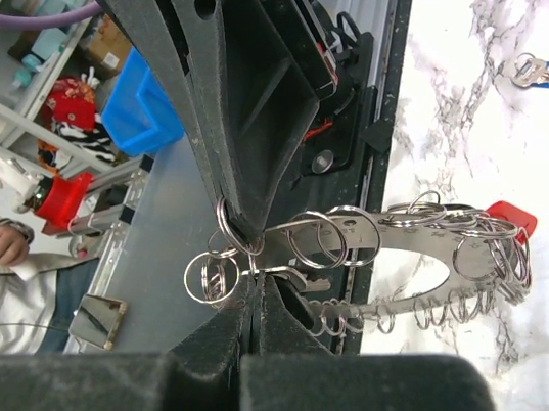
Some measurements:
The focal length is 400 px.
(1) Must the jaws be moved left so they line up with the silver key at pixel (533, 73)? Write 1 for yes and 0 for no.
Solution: 0
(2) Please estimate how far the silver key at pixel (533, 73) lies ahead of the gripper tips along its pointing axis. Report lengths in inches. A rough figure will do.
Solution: ~9 in
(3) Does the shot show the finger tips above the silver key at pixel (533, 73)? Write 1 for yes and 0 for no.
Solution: 0
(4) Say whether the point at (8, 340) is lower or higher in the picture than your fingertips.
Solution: lower
